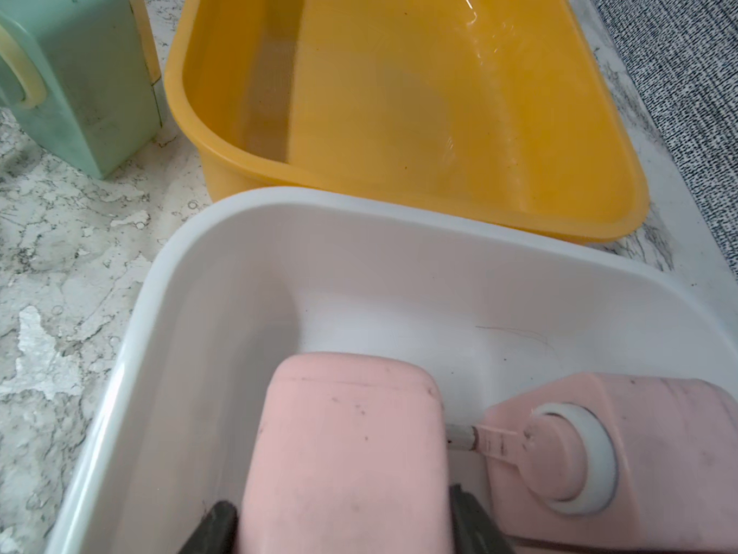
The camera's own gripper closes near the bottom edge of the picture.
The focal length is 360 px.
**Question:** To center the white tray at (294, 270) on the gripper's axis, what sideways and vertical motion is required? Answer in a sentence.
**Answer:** Aligning the claw with the white tray at (294, 270) in the gripper's own frame takes 2.2 cm to the left and 2.8 cm up.

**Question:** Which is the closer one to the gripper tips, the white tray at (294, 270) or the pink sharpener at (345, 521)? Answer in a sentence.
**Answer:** Of the pink sharpener at (345, 521) and the white tray, the fingertips are closer to the pink sharpener.

